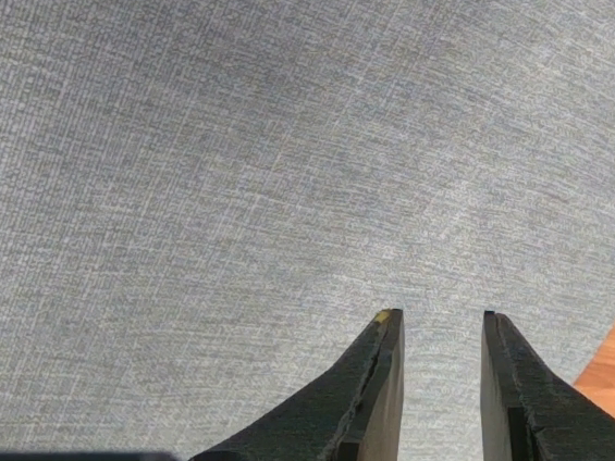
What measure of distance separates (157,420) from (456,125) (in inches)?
4.87

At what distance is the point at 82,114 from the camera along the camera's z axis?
16.5cm

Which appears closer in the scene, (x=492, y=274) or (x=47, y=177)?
(x=47, y=177)

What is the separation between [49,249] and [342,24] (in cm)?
8.7

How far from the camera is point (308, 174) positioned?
0.624 ft

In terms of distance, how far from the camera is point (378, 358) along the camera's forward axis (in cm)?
11.2

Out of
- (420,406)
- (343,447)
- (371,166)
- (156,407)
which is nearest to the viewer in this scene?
(343,447)

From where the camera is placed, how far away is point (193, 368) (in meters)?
0.215

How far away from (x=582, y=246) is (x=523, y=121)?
0.066 metres

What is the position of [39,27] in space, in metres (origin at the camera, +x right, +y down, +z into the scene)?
(-0.052, -0.040, 0.153)

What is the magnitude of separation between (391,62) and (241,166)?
0.046 m

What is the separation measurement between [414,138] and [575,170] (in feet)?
0.213

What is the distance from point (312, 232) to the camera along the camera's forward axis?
20.1 cm

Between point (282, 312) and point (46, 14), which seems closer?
point (46, 14)

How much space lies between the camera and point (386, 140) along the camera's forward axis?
192 mm

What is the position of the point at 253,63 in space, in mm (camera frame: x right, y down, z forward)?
(-12, -39, 169)

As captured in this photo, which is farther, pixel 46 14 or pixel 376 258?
pixel 376 258

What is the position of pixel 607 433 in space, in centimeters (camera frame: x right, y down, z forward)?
(3.6, 2.5, 8.0)

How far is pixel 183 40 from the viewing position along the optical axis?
0.529 feet

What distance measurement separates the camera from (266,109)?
6.95 inches

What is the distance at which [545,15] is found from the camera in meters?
0.186

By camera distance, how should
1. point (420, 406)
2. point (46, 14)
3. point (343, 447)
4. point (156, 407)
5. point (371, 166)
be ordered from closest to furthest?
1. point (343, 447)
2. point (46, 14)
3. point (371, 166)
4. point (156, 407)
5. point (420, 406)
